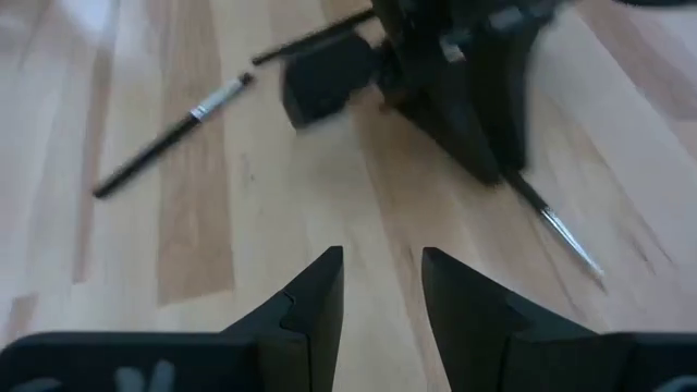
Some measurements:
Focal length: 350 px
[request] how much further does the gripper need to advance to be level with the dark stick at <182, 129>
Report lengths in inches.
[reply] roughly 5.7in
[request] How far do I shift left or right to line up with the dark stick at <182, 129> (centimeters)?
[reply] left 12.4cm
